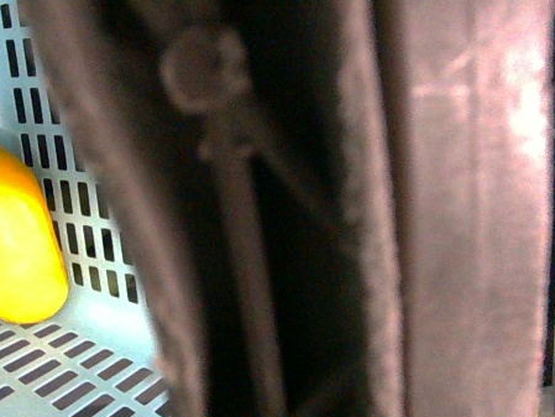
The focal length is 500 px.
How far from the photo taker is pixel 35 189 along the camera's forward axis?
0.261 m

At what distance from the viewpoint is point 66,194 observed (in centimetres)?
27.9

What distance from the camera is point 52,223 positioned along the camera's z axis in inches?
11.88

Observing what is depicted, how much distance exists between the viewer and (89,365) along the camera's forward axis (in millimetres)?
258

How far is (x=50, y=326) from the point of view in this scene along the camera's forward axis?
11.53 inches

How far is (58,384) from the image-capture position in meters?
0.242

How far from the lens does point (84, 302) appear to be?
0.999ft

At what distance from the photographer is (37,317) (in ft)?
0.935

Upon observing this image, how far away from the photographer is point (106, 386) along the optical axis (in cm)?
24.3
